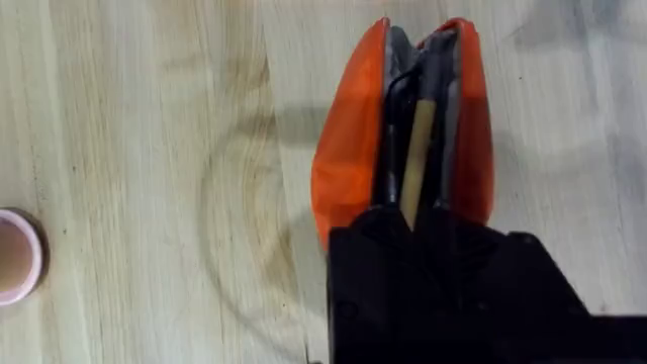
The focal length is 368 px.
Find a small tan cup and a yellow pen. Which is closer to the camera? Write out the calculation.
Small tan cup: pixel (15, 257), depth ≈ 29.8 cm
Yellow pen: pixel (419, 152), depth ≈ 19.4 cm
Depths: 19.4 < 29.8
Answer: yellow pen
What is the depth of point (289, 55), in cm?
28.3
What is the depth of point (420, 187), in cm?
19.7
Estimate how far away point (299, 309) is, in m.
0.281
